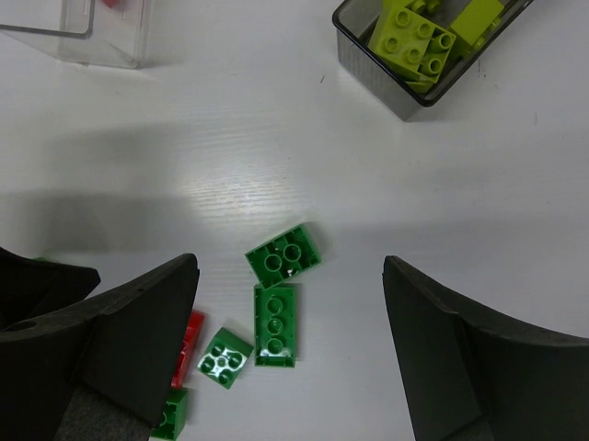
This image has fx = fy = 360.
> what is distance of the green lego @ (274,303) to the camera
Report lengths in centimetres. Just the number.
27.9
> Straight-line distance, the green lego @ (274,303) to the green brick @ (289,254)? Report lengths in centimetres. Just the number.
4.2
> How far does the green brick @ (289,254) lie from the point of view of this shot? Report lengths in centimetres. Just the number.
26.7
> For a 4.1 centimeters opening, is the green brick @ (289,254) narrow enough? (yes/no)
Yes
> How much does the green brick @ (289,254) measure along its longest side? Report lengths in centimetres. Just the number.
4.8
